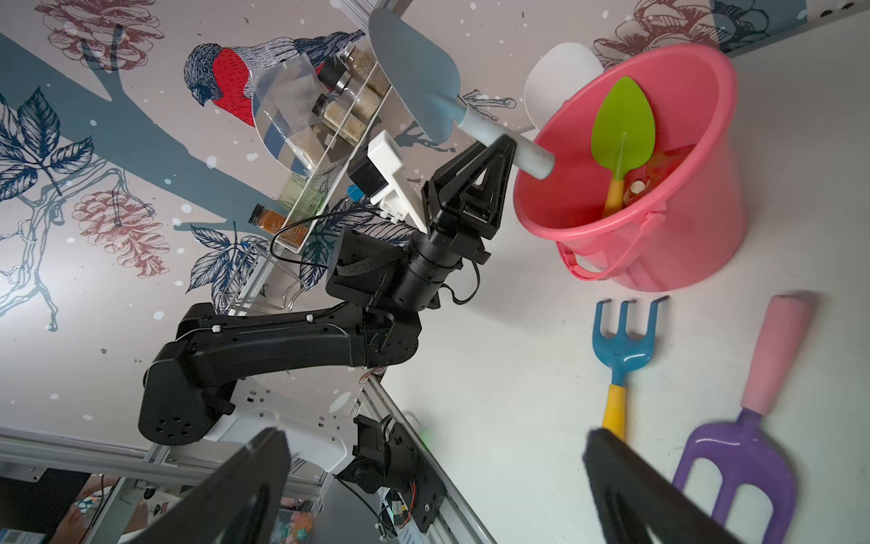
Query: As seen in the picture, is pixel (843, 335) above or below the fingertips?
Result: Above
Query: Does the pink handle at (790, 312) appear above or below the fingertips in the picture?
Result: Above
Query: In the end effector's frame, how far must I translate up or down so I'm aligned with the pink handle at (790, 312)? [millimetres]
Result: Down 64 millimetres
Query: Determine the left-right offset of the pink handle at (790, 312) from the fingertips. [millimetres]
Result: Right 309 millimetres
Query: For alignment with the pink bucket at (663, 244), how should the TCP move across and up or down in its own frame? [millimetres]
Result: Right 214 millimetres / down 23 millimetres
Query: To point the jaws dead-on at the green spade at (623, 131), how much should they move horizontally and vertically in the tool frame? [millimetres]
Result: Right 228 millimetres / up 61 millimetres
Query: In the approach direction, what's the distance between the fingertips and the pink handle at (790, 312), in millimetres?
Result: 164 millimetres
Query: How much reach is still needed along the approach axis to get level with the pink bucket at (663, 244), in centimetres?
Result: 20.9 centimetres
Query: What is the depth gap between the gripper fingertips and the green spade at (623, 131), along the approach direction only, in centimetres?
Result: 34.9 centimetres
